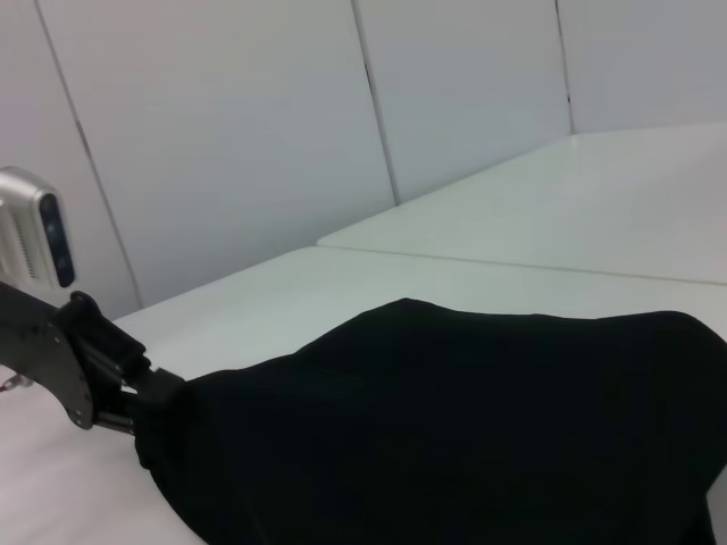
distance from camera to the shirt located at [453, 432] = 38.1 centimeters
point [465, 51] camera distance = 109.6 centimeters
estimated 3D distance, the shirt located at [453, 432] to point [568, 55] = 98.4 centimeters
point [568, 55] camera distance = 119.6 centimeters
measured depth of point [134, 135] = 86.4 centimeters
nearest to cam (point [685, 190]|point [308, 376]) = point [308, 376]
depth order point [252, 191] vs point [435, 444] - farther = point [252, 191]
